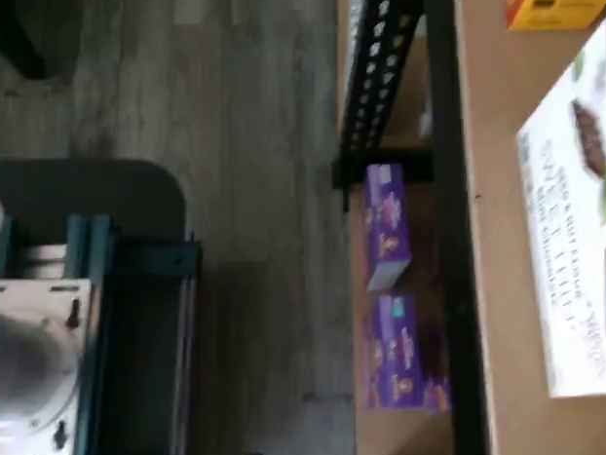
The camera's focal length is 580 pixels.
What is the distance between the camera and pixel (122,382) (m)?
Along the camera's viewing axis, pixel (122,382) is 0.678 meters out.
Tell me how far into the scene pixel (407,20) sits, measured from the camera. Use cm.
Pixel (407,20) has a depth from the camera of 65.1 centimeters.
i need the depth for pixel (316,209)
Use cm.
Measured from the camera, pixel (316,209) is 110.4 centimeters away.
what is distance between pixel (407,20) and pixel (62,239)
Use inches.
Measured in 3D, the distance from pixel (407,20) to pixel (62,239) is 18.9 inches.
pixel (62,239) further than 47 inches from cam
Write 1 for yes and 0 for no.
0
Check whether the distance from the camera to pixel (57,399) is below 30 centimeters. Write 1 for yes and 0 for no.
0
